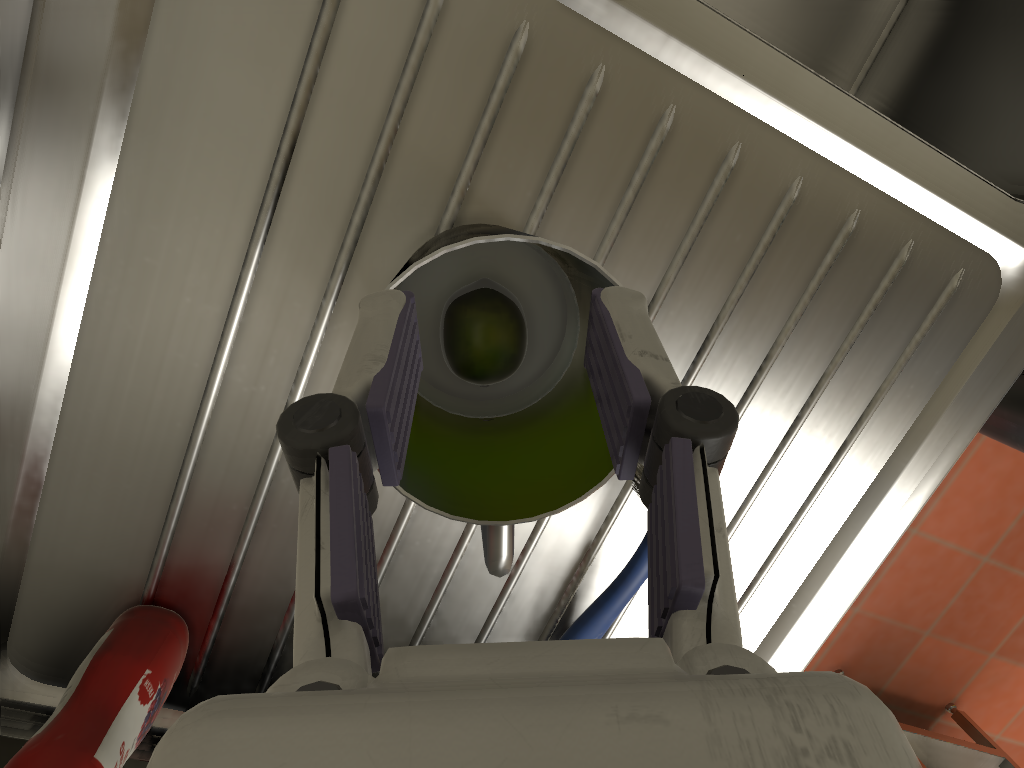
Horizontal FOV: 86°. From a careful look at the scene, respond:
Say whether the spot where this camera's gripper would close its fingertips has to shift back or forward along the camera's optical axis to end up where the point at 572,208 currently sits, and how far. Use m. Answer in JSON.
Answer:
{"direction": "forward", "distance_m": 0.179}

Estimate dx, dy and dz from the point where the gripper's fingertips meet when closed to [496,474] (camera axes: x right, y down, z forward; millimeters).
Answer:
(-5, 48, 115)

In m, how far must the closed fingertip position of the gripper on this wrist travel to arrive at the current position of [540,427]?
0.150

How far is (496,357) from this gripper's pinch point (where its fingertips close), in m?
0.148

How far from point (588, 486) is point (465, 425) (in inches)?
3.77

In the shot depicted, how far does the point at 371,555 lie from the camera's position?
0.096 m

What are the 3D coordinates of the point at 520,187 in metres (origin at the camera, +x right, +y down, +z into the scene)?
(0.005, -0.110, 0.308)

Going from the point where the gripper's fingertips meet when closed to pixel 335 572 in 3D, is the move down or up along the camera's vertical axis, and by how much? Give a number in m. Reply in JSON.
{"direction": "down", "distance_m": 0.033}

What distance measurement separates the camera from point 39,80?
0.260m

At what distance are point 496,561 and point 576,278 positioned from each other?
0.135 meters

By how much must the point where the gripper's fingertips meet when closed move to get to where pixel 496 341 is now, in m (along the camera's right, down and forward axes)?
(-0.006, -0.015, 0.144)

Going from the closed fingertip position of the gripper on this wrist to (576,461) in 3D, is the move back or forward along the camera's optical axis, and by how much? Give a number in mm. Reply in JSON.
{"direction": "forward", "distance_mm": 103}

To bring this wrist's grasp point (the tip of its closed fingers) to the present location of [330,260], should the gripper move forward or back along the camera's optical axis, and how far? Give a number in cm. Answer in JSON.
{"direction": "forward", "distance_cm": 17.2}

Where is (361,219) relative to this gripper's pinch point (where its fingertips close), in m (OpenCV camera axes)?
(-0.080, -0.084, 0.165)

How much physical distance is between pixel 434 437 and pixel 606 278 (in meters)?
0.121

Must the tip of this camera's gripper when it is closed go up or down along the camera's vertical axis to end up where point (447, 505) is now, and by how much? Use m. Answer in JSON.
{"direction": "down", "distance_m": 0.054}

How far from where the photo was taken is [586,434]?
248mm

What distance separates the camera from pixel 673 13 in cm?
28.3

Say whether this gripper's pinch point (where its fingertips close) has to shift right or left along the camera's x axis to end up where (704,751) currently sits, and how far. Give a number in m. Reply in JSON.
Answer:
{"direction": "right", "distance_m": 0.019}

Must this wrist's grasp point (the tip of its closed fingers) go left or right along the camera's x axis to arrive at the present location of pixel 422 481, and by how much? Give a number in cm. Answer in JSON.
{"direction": "left", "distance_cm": 3.5}
